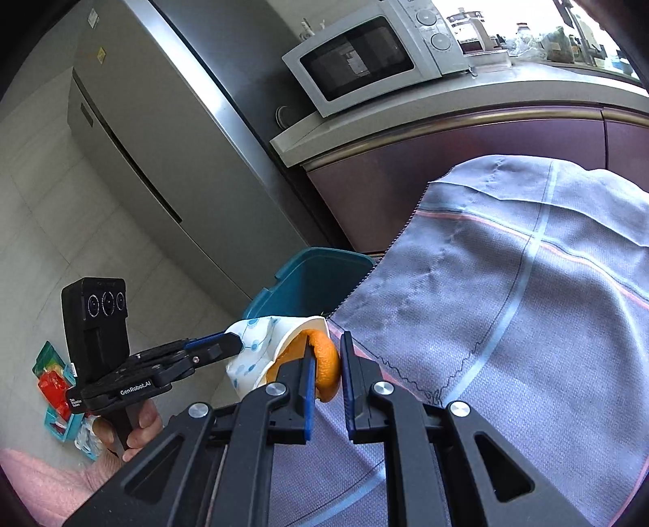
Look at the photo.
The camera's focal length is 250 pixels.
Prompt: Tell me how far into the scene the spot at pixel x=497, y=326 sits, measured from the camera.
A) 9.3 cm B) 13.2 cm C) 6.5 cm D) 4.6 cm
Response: B)

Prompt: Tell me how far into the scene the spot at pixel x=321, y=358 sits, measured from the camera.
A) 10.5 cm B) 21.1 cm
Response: A)

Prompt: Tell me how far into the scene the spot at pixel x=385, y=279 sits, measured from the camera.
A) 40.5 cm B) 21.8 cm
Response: B)

